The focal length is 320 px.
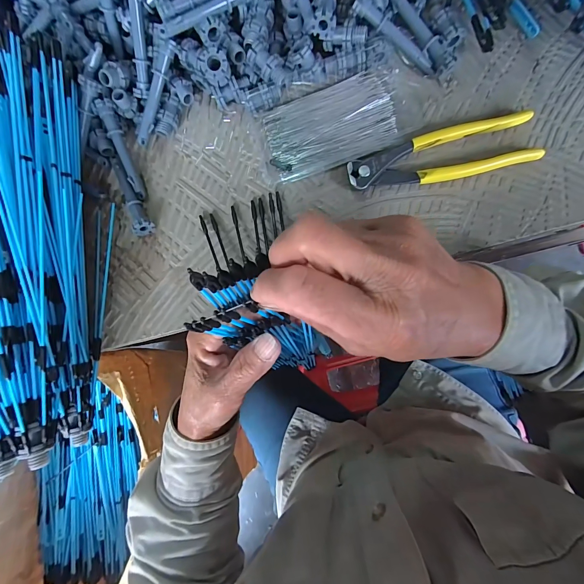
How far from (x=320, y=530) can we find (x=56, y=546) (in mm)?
531

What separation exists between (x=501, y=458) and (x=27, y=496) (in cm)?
74.2

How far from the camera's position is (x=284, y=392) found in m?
0.517

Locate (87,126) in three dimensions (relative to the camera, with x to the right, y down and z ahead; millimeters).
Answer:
(-206, -167, 328)

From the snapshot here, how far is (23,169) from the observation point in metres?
0.284

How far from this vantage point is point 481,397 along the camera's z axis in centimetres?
44.2

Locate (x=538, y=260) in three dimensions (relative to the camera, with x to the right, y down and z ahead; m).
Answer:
(0.695, -0.088, 0.915)

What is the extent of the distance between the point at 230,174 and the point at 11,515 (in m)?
0.662

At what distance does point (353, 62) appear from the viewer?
12.09 inches

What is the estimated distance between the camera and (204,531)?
259 mm

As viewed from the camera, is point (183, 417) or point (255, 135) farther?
point (255, 135)

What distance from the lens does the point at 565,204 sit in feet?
0.931

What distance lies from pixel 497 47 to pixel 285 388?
0.485m

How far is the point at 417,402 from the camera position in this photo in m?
0.456

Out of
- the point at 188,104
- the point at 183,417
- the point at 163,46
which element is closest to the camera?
the point at 183,417

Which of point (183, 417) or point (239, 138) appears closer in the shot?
point (183, 417)

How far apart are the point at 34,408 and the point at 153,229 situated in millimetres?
186

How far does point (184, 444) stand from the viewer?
24.0 cm

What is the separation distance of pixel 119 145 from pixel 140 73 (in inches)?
2.78

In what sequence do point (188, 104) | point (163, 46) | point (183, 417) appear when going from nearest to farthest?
point (183, 417) < point (163, 46) < point (188, 104)

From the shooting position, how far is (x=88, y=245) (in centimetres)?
33.9

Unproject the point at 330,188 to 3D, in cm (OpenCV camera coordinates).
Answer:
(3.8, -10.1, 31.7)
